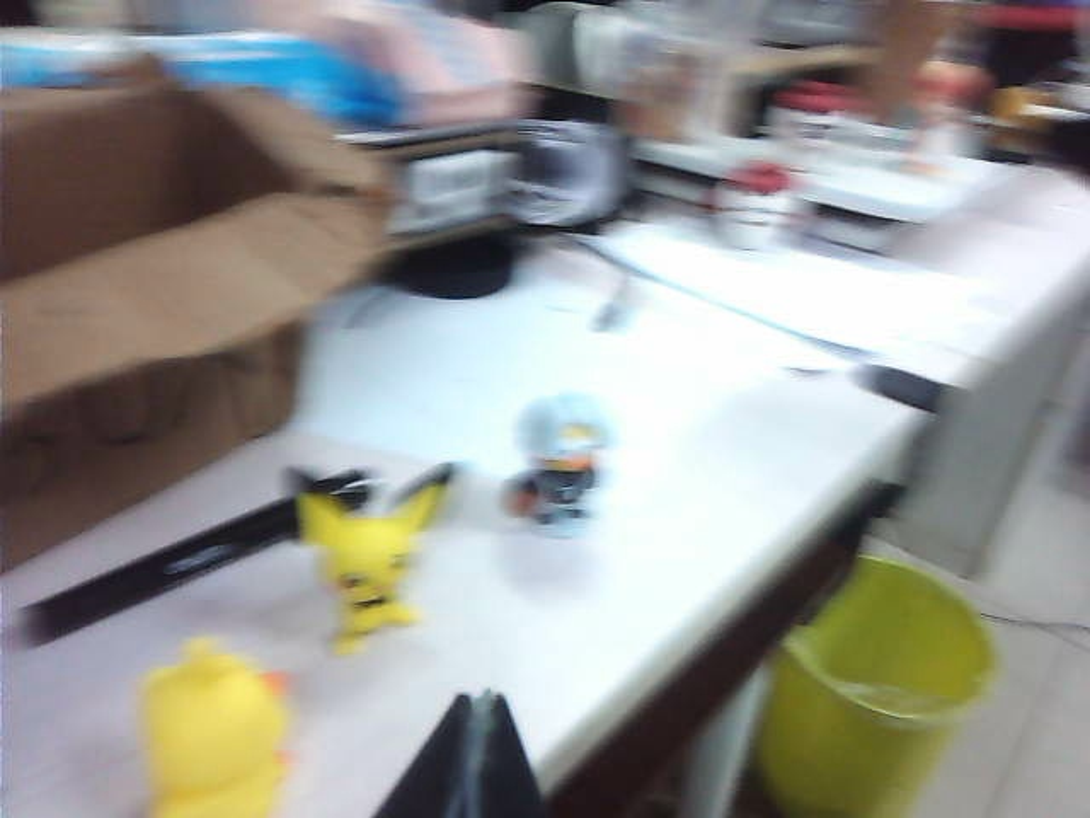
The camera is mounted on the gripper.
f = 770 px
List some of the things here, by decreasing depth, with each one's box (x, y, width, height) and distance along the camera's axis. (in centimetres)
1. yellow trash bin: [756, 557, 239, 261]; 102.6 cm
2. white jar with red lid: [768, 80, 90, 90]; 71.8 cm
3. white jar with red lid: [712, 162, 87, 89]; 68.6 cm
4. blue plastic bag: [0, 32, 402, 94]; 48.6 cm
5. blue-haired figurine: [509, 394, 102, 143]; 32.2 cm
6. black marker pen: [27, 470, 343, 172]; 30.7 cm
7. brown cardboard box: [0, 72, 388, 495]; 28.8 cm
8. yellow pikachu figurine: [298, 464, 157, 190]; 27.3 cm
9. yellow pikachu figurine: [143, 639, 145, 179]; 21.3 cm

